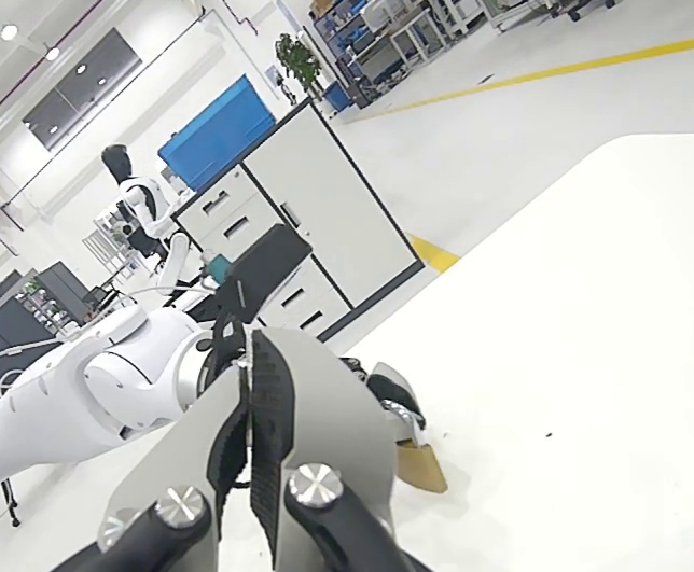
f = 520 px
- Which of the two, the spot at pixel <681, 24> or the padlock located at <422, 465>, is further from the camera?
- The spot at pixel <681, 24> sits farther back.
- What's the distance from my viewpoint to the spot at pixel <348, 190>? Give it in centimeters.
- Roughly 255.5 cm from the viewpoint.
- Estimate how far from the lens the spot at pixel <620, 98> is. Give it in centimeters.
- I'd estimate 278.3 cm.
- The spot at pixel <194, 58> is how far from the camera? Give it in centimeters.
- The camera is 625.0 cm from the spot at pixel <194, 58>.
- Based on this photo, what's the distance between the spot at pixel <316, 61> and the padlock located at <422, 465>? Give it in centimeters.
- Best guess: 675.2 cm.
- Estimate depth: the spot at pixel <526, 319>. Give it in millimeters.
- The camera is 466 mm from the spot at pixel <526, 319>.
